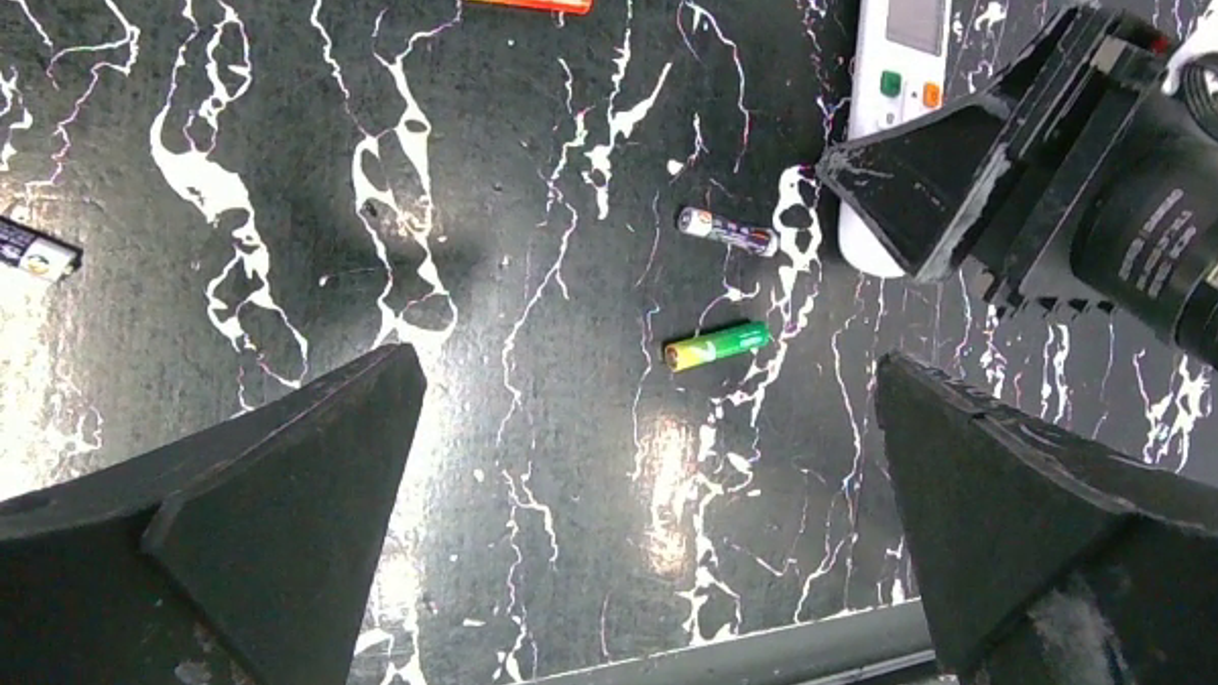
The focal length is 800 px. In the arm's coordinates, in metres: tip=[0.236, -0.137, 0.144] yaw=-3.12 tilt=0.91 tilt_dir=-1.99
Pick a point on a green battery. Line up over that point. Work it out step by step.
Green battery: pixel (743, 338)
Going straight down, the gripper lands at: (455, 291)
Error right in the image ≈ 0.112 m
Error up in the image ≈ -0.022 m
Image right, in the arm's axes = (cos(yaw), sin(yaw)) = (cos(-3.12), sin(-3.12)) = (-1.000, -0.022)
Image up, in the arm's axes = (-sin(yaw), cos(yaw)) = (0.022, -1.000)
Move = error right × image right + error up × image up = 0.112 × (-1.000, -0.022) + (-0.022) × (0.022, -1.000) = (-0.112, 0.020) m
New position = tip + move = (0.236, -0.137) + (-0.112, 0.020) = (0.124, -0.117) m
Distance to move = √((-0.112)² + 0.020²) = 0.114 m
Lined up already (within 0.02 m)? 0.114 ≥ 0.02, so no
